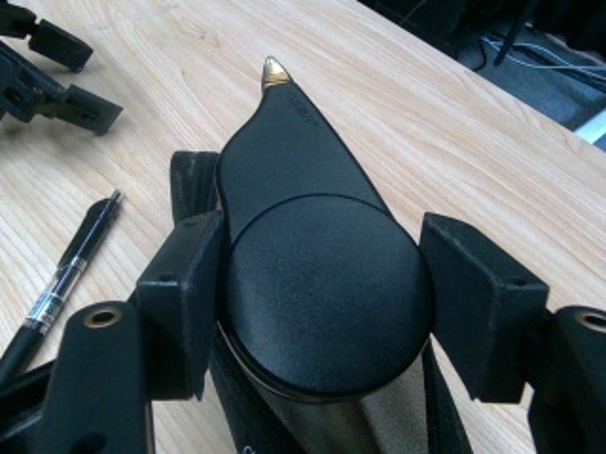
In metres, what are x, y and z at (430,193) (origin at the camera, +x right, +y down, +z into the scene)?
(0.093, -0.024, 0.306)

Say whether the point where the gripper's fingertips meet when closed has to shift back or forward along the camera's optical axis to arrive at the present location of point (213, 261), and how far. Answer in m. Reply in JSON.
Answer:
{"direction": "back", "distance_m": 0.025}

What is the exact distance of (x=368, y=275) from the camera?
9.3 cm

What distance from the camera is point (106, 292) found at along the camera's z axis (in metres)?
0.218

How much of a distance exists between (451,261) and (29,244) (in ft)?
0.770

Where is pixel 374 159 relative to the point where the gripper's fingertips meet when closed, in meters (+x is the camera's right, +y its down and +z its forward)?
(0.051, -0.058, 0.206)

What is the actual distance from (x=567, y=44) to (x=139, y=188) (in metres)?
2.125

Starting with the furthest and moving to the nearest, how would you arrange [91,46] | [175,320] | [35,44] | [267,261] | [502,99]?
[502,99]
[91,46]
[35,44]
[267,261]
[175,320]

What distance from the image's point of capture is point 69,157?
0.270m

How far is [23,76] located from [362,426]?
258 millimetres

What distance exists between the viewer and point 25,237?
23.0 cm

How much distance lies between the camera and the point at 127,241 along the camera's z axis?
0.240 m

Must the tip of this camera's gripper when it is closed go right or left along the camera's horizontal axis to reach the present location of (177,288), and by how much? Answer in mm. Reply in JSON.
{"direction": "left", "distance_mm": 23}

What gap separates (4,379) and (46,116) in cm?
15.4

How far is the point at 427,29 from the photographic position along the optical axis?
55.72 inches

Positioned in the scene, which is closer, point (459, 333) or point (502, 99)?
point (459, 333)

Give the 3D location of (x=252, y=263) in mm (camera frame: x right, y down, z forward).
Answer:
(-11, 8, 91)

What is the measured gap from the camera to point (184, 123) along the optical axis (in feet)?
1.014

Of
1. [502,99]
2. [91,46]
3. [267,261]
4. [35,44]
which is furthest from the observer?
[502,99]

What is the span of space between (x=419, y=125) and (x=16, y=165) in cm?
30.5

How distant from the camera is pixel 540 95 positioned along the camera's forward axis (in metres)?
1.578

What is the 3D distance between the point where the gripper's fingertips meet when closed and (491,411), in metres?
0.166

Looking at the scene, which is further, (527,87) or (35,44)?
(527,87)

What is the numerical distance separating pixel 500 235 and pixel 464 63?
1.539 meters

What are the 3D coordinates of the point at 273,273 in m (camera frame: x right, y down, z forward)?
(-0.007, 0.010, 0.091)

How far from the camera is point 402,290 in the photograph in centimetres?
9.2

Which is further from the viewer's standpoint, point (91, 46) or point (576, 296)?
point (91, 46)
